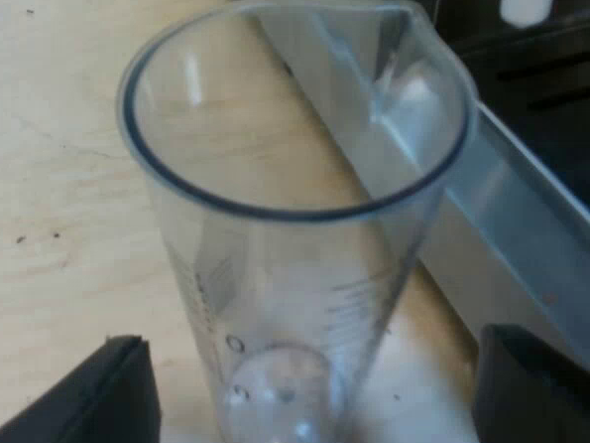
Input: Which is the closer of the two, the machine near column 512, row 188 or the table near column 51, row 188?
[1] the machine [2] the table
Output: 1
Input: How far does the point at column 161, row 114 lie from the point of view of this shot?
[1] 0.085 m [2] 0.179 m [3] 0.123 m [4] 0.260 m
Output: 4
Input: How far from the camera would you say the point at column 165, row 301 is?
[1] 0.127 m [2] 0.080 m [3] 0.199 m
Output: 3
Input: How far is the point at column 97, row 325 from me, looking through this camera?
[1] 0.043 m [2] 0.192 m [3] 0.091 m
Output: 2
Input: Tell me: the point at column 366, row 26 or the point at column 90, row 56, which is nearer the camera?
[1] the point at column 90, row 56 [2] the point at column 366, row 26
Output: 2
Input: Give me the range from the camera to the point at column 116, row 300.
[1] 0.388 m [2] 0.199 m
Output: 2
